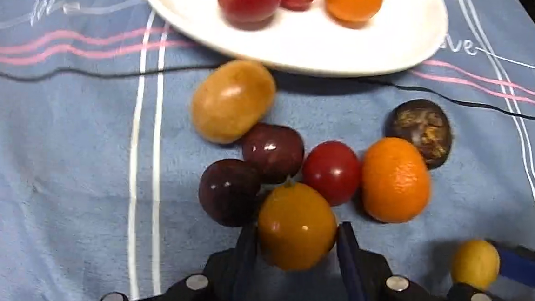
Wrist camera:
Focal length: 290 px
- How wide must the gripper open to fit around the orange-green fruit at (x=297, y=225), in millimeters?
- 33 millimeters
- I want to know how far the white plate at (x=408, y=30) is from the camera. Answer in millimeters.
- 203 millimeters
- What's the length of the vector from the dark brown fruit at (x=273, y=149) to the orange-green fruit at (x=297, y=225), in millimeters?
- 40 millimeters
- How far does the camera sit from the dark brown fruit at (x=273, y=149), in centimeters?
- 13.4 centimeters
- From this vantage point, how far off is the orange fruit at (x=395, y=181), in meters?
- 0.125 meters
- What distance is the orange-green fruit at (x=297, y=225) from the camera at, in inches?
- 4.4 inches
